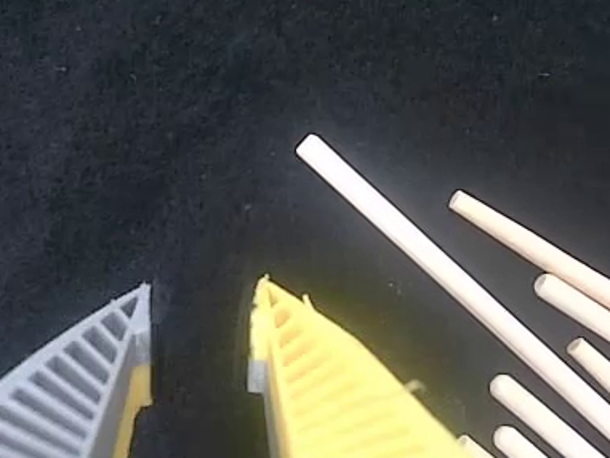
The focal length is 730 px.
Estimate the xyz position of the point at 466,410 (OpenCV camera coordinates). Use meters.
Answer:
(0.035, 0.040, 0.167)

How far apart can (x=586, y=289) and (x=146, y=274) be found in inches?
3.90

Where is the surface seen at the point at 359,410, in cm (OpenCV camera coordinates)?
(0.7, 2.5, 10.2)

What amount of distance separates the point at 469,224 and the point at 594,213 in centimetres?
3.0

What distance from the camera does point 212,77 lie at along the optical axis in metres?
0.163

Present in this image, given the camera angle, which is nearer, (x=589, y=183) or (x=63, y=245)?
(x=63, y=245)

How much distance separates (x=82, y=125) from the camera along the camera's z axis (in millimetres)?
157

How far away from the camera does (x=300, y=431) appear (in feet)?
0.325

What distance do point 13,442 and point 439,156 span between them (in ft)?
0.375

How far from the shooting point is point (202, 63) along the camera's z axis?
163 millimetres

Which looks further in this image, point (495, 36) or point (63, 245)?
point (495, 36)

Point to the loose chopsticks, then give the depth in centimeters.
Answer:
(605,377), 17.2 centimeters

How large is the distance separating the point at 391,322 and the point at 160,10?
0.087 metres

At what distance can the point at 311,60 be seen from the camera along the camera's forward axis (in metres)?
0.168

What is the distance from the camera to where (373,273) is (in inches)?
6.53

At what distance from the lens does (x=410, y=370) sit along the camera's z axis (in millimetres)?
165

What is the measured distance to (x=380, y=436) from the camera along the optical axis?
0.318ft
